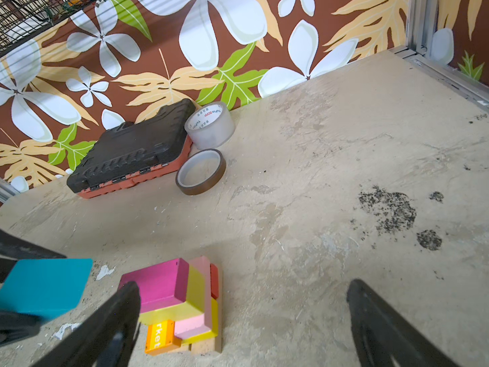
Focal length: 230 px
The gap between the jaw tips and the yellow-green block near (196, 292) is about 117 mm.
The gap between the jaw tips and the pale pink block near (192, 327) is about 130 mm.
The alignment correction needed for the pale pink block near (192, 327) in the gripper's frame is 40 mm left and 112 mm down.
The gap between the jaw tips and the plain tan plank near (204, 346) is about 154 mm.
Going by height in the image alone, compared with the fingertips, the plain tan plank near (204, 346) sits lower.
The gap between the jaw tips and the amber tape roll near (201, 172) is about 327 mm.
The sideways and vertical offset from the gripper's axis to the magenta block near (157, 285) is 64 mm left and 70 mm down.
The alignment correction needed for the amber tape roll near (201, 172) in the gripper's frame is 69 mm left and 109 mm down.
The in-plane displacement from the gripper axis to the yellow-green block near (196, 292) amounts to 37 mm left and 90 mm down.
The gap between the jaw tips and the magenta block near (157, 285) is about 110 mm.
